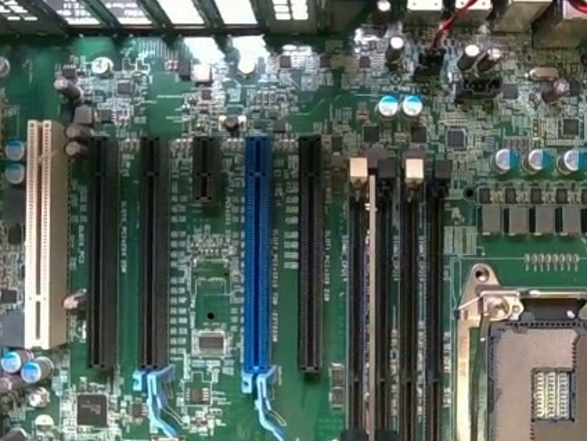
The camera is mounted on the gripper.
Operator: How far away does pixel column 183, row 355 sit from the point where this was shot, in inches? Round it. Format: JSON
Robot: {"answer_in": 9}
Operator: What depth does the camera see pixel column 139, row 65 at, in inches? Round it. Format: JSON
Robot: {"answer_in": 9}
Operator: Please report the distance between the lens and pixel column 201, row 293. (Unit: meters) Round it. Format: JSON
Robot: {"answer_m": 0.22}
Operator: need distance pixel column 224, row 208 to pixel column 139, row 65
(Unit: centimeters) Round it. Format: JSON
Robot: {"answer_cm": 7}
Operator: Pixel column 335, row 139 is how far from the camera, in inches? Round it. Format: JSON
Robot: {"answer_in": 9}
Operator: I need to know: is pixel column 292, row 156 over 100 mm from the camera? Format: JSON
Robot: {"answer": true}
